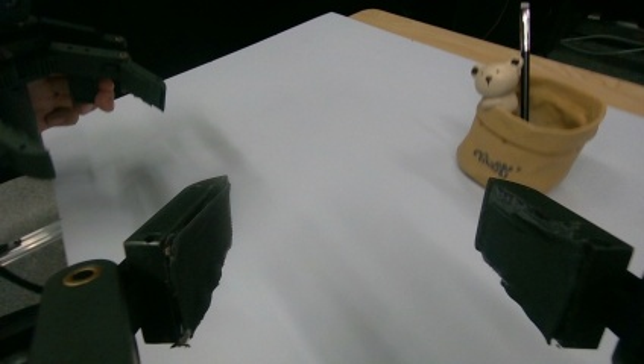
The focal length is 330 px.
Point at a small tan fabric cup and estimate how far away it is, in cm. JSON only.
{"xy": [517, 150], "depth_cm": 23.6}
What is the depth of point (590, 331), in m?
0.068
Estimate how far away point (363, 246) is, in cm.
26.0
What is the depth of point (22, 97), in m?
0.218
